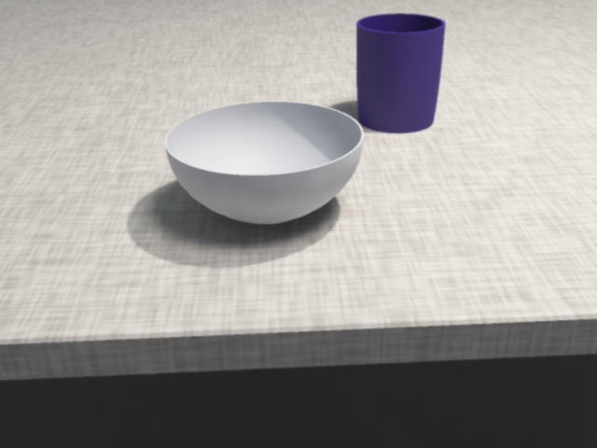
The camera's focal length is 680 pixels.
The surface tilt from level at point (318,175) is 86 deg.
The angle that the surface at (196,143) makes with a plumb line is 20 deg.
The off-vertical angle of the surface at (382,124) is 5 deg.
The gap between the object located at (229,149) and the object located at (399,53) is 4 inches.
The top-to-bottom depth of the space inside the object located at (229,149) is 2 inches.
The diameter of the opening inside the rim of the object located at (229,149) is 5 inches.
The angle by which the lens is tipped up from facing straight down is 61 deg.
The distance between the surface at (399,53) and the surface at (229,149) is 7 inches.
